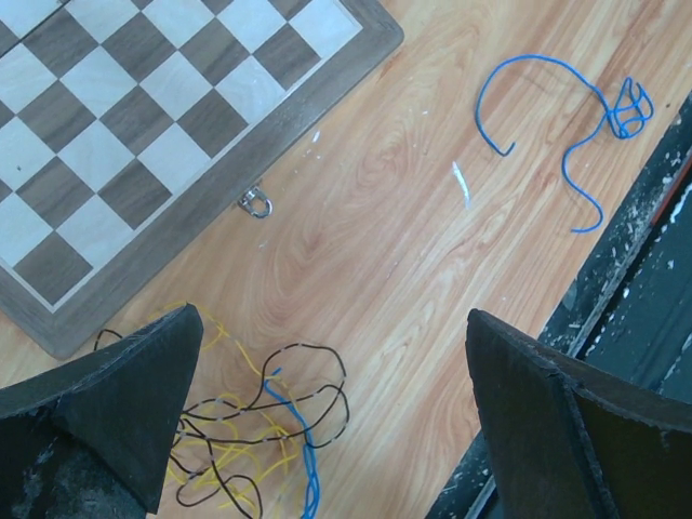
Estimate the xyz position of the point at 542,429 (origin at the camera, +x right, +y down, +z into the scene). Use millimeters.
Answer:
(40, 35, 96)

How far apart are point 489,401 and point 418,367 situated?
20.0 cm

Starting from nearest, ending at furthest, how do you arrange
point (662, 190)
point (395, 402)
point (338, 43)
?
point (338, 43)
point (395, 402)
point (662, 190)

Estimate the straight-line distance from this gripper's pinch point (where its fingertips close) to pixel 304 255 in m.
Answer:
0.163

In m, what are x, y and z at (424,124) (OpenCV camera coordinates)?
(0.054, -0.093, 0.326)

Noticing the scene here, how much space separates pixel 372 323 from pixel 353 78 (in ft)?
0.522

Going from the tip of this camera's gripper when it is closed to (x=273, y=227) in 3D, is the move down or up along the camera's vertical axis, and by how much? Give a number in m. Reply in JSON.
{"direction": "up", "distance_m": 0.040}

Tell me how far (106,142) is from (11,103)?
5.4 cm

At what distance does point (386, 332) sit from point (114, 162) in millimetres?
200

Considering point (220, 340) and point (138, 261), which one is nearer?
point (138, 261)

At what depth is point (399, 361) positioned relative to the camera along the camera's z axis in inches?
12.62

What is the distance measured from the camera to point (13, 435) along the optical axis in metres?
0.061

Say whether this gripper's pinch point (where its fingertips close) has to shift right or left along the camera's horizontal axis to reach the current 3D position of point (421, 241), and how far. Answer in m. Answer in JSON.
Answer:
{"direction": "right", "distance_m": 0.057}

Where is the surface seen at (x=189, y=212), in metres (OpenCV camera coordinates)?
(-0.092, -0.028, 0.273)

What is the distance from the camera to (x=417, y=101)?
12.82 inches

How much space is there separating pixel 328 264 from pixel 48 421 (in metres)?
0.247

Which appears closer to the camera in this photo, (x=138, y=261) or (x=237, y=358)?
(x=138, y=261)

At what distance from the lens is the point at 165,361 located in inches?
4.59

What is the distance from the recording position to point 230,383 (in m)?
0.300

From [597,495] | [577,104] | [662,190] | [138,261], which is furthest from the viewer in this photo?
[662,190]

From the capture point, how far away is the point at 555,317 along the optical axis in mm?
357

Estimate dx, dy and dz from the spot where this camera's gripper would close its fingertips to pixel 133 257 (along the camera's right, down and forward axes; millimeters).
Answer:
(-118, -20, 117)

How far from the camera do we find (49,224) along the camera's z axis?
10.15 inches

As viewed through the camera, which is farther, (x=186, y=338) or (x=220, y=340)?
(x=220, y=340)

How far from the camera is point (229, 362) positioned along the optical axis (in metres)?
0.300

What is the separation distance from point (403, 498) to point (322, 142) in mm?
250

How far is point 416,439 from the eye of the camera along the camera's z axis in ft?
1.057
